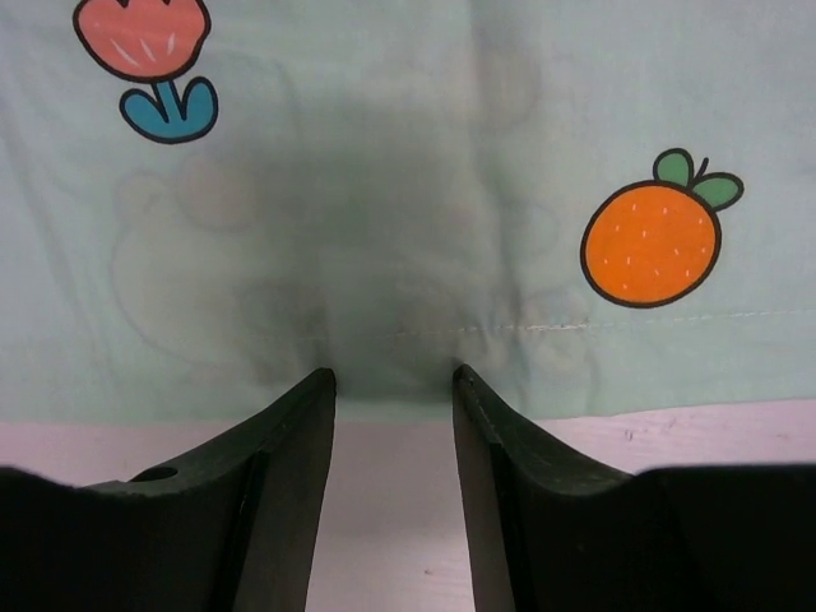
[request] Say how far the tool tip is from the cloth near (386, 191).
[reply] 5.3 cm.
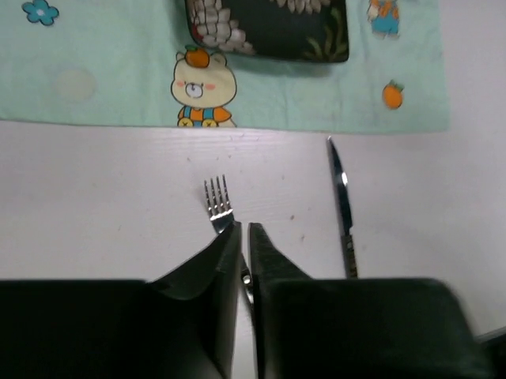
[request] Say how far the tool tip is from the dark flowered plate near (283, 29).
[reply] 28.8 cm.
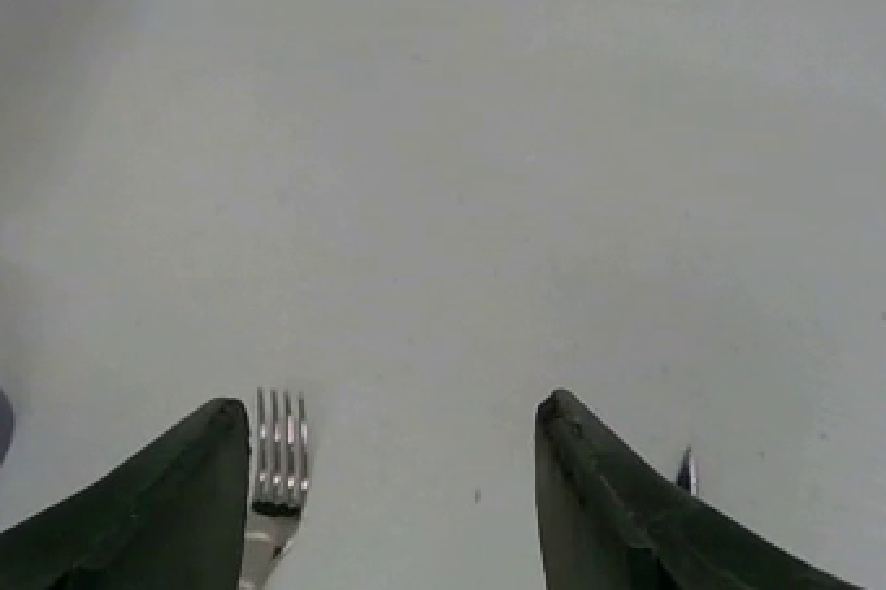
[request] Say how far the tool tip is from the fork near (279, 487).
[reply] 27.2 cm.
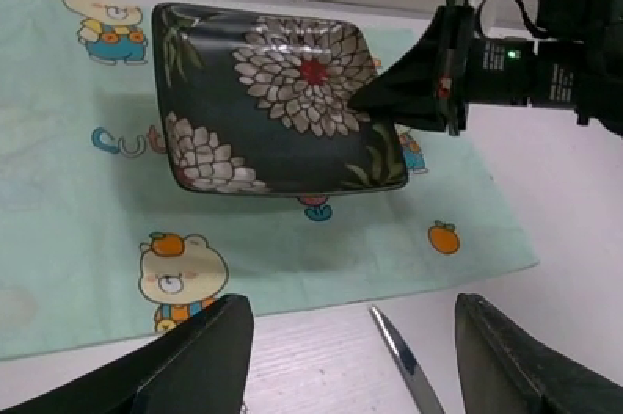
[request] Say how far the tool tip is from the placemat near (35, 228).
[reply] 38.3 cm.
